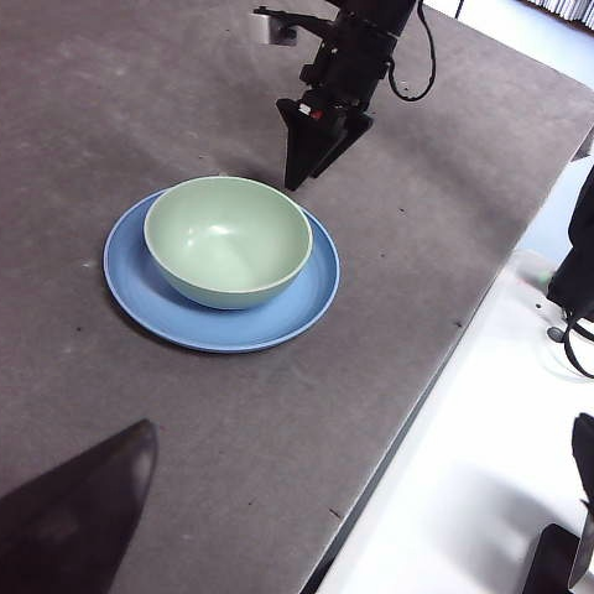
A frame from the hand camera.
What's the approach-axis offset to the bowl located at (228, 235) from the fingertips (cm)? Tell me briefly.
Something like 41.3 centimetres.
Tell me whether the jaws would still fall short of the plate located at (147, 309) once pushed 60 centimetres along their axis. Reply YES or NO.
NO
Tell me whether the plate located at (147, 309) is left or right of the end effector. Tell me briefly.
Left, that's it.
